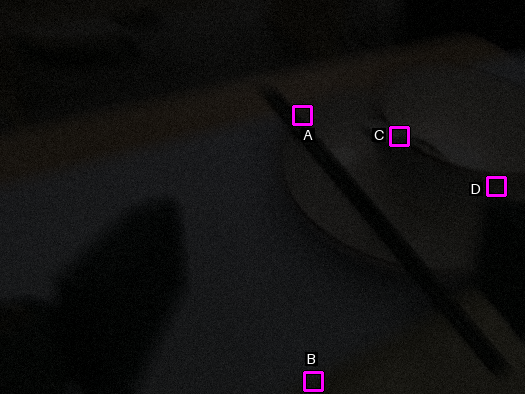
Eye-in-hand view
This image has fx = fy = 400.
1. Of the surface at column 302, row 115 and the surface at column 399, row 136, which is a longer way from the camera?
surface at column 302, row 115
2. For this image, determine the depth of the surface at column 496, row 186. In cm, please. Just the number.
19.0
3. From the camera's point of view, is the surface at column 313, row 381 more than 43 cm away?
nope
